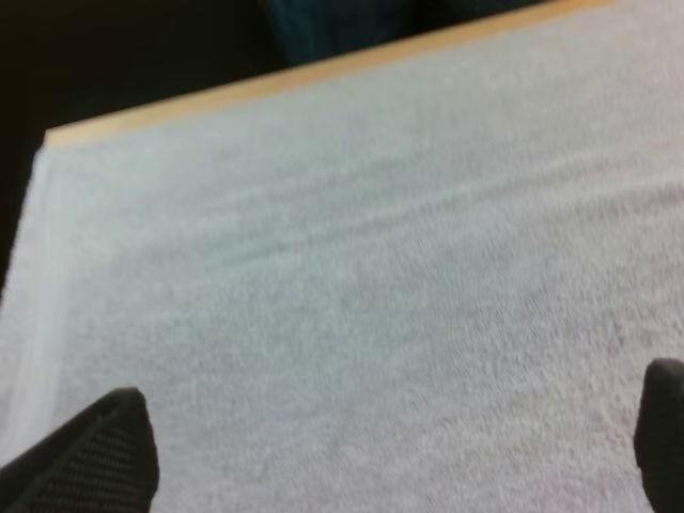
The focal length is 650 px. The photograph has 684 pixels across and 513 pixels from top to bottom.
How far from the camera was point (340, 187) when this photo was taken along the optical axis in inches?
19.02

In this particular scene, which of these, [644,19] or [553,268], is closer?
[553,268]

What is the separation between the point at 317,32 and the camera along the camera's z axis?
29.82 inches

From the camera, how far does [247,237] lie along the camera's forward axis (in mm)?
470

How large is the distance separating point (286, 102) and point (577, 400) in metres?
0.353

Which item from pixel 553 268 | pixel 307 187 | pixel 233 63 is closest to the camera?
pixel 553 268

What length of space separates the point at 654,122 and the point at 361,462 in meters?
0.317

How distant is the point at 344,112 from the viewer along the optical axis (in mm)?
538

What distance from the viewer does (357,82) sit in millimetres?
560

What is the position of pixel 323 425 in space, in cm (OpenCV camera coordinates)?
(-1.8, 8.8, 36.3)

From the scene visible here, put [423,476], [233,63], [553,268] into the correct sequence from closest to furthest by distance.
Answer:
[423,476] < [553,268] < [233,63]

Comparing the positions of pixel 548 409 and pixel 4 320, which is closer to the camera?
pixel 548 409

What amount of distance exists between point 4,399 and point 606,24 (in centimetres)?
54.2

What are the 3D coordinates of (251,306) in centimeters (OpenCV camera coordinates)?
(-6.9, 2.5, 42.9)

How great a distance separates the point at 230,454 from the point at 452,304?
15.7cm

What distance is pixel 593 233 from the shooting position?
16.30 inches

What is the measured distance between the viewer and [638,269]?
390 millimetres

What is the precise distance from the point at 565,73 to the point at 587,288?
0.697 ft

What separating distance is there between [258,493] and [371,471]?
61mm

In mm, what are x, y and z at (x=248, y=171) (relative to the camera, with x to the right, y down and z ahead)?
(-85, -76, 514)

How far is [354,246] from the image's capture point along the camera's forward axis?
1.459ft

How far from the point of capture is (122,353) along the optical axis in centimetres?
42.5
